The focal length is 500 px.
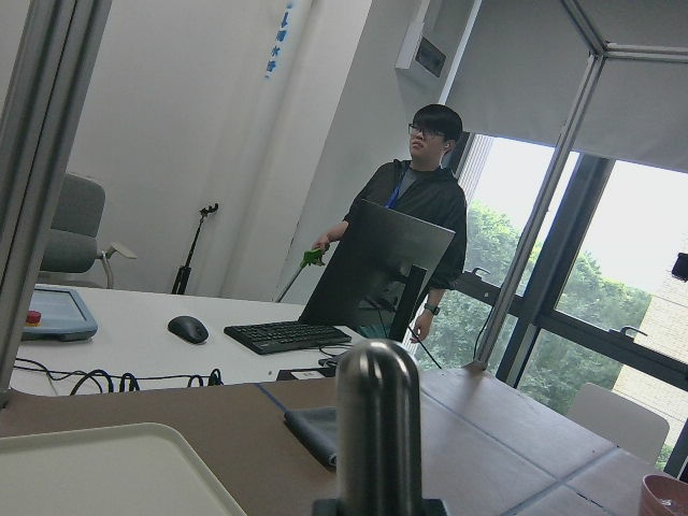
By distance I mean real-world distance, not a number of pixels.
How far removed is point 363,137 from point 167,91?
3.357 ft

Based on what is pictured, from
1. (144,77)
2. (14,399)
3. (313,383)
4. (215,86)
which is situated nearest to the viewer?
(14,399)

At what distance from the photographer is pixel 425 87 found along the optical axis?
109.07 inches

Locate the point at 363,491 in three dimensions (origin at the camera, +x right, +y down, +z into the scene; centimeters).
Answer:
(0.4, 5.1, 11.0)

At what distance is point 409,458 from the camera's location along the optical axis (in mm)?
112

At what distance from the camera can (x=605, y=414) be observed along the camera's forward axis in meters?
1.98

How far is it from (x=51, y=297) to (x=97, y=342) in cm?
17.7

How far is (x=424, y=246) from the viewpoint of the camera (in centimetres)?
138.3

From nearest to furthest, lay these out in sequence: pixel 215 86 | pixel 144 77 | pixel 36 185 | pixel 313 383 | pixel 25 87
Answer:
pixel 25 87
pixel 36 185
pixel 313 383
pixel 144 77
pixel 215 86

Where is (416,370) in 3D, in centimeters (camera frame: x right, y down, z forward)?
(1.8, 2.7, 12.2)

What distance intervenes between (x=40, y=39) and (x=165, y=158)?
2287 mm

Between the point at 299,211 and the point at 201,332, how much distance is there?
1.32 m

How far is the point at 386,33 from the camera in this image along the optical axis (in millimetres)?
2453

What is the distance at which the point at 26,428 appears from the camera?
0.54 m

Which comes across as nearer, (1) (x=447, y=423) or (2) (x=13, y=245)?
(2) (x=13, y=245)

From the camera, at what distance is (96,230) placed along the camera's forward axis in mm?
2324

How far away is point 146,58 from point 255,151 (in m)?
0.67

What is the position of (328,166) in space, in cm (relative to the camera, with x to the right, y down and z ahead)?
(-8.0, -46.9, 247.3)

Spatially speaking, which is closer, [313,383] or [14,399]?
[14,399]

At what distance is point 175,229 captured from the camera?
9.198 ft

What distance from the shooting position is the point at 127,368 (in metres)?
0.96

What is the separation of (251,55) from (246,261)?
1.12 meters

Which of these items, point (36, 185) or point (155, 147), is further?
point (155, 147)
